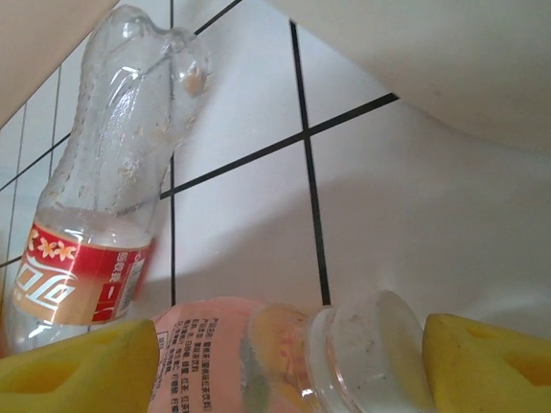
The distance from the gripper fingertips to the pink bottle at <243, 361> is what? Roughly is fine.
approximately 2 cm

